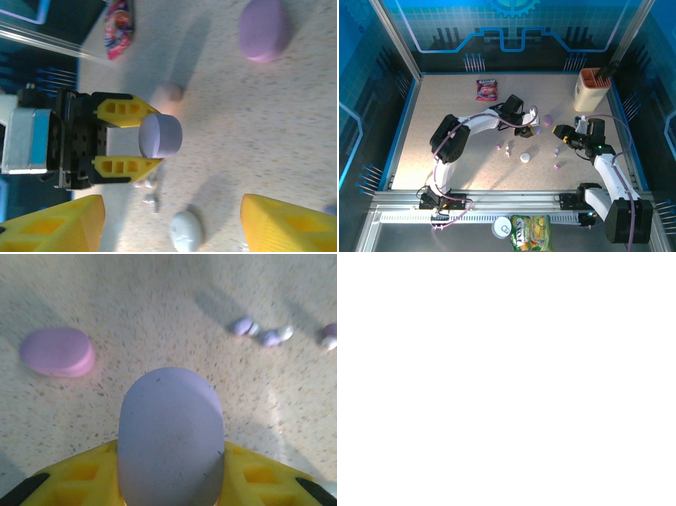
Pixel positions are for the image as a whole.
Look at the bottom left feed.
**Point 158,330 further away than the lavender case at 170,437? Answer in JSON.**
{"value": true}

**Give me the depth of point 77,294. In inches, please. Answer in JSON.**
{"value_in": 8.7}

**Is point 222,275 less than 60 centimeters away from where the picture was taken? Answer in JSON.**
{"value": true}

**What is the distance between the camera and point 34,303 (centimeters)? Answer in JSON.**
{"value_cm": 21.7}

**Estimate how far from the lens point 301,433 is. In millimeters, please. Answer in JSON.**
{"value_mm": 167}

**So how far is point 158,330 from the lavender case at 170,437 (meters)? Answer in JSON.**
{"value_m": 0.150}

